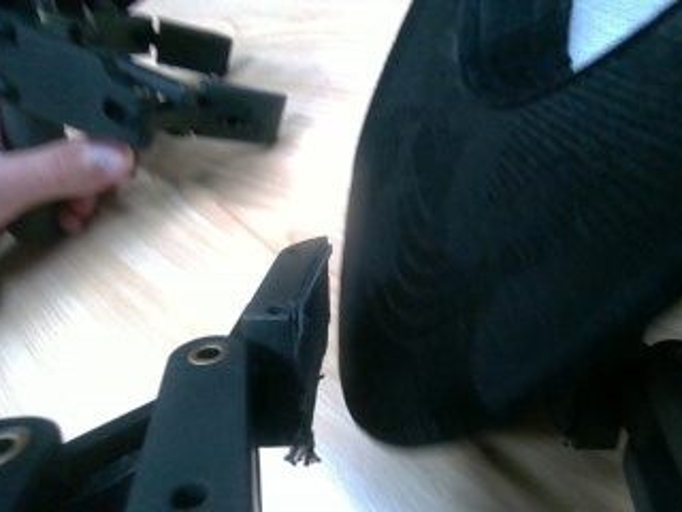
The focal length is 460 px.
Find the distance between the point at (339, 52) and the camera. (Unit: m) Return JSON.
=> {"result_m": 0.254}
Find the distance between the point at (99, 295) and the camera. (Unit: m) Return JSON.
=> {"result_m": 0.210}
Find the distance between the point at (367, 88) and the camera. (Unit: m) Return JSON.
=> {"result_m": 0.224}
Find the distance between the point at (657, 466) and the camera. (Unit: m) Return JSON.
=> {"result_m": 0.059}
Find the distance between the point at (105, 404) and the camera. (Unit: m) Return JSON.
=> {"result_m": 0.172}
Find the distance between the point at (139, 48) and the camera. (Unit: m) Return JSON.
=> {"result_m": 0.255}
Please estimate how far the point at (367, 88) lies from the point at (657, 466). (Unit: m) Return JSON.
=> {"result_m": 0.200}
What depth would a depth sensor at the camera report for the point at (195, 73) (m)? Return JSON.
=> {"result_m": 0.282}
